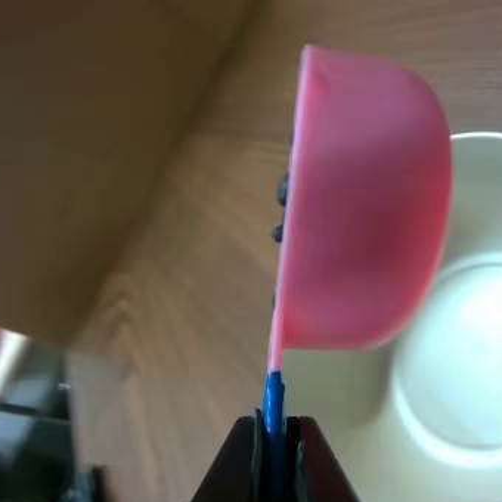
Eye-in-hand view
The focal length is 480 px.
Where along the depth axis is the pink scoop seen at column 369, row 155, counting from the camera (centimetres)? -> 9.1 cm
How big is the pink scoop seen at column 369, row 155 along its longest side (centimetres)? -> 6.1 cm
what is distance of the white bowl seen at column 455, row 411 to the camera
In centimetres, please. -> 23.2 cm
